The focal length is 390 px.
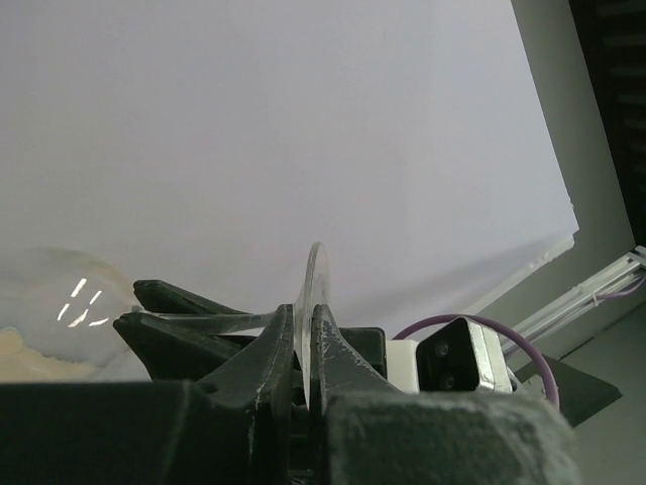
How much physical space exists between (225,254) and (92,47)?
289 millimetres

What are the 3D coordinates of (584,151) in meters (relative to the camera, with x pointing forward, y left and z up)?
(2.217, -1.467, 0.540)

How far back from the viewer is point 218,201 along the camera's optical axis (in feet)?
1.74

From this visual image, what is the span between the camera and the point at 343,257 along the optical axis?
0.63 m

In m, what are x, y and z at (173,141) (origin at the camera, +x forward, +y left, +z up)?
(0.481, 0.191, 0.128)

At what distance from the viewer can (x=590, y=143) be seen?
7.251 feet

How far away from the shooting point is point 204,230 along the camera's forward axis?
0.54 meters

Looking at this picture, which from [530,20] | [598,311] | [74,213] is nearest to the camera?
[74,213]

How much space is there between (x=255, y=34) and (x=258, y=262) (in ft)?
0.99

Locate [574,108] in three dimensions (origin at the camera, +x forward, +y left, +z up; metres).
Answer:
(2.087, -1.328, 0.737)

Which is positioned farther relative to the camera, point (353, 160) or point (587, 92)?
point (587, 92)

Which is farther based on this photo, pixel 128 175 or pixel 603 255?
pixel 603 255

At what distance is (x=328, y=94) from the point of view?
51.4 cm

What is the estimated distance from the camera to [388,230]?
2.075ft

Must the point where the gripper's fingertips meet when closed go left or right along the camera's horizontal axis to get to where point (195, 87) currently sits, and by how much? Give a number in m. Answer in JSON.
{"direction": "left", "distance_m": 0.150}

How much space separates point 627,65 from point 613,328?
154.0 cm

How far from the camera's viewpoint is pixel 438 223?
0.65 meters

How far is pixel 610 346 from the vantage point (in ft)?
7.81

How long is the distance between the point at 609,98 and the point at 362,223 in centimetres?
221.3

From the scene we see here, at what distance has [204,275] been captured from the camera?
1.866ft

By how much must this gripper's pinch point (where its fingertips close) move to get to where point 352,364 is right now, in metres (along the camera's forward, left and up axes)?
(-0.059, -0.014, -0.002)

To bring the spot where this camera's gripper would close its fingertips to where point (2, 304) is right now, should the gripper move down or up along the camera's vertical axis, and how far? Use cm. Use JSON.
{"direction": "down", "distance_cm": 4.7}

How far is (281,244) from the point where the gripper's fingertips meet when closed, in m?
0.44

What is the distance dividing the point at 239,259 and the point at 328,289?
15.6 centimetres

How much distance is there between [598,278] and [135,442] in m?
0.78

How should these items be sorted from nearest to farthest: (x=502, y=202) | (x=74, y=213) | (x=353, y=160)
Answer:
(x=74, y=213)
(x=353, y=160)
(x=502, y=202)

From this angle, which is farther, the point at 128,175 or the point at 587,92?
the point at 587,92
